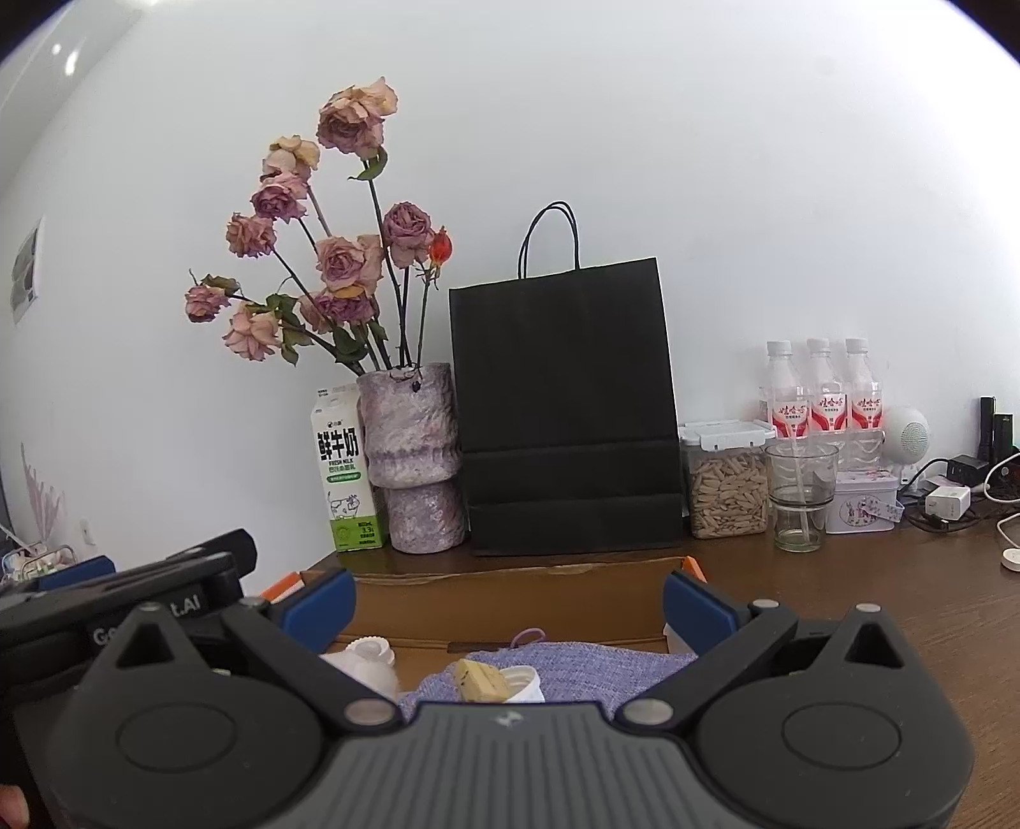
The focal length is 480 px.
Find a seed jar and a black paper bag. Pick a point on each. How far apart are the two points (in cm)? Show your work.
Seed jar: at (727, 485), depth ≈ 50.9 cm
Black paper bag: at (565, 415), depth ≈ 53.9 cm
Difference across the image ≈ 20.5 cm
Depth difference = 53.9 − 50.9 = 3.0 cm
Total distance = √(difference across the image² + depth difference²) = √(20.5² + 3.0²) = 20.7 cm
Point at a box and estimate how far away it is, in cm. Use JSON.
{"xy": [447, 613], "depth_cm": 36.8}
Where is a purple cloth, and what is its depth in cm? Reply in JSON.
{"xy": [587, 664], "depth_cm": 23.3}
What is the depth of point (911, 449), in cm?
47.4
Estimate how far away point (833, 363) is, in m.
0.52
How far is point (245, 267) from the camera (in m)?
0.72
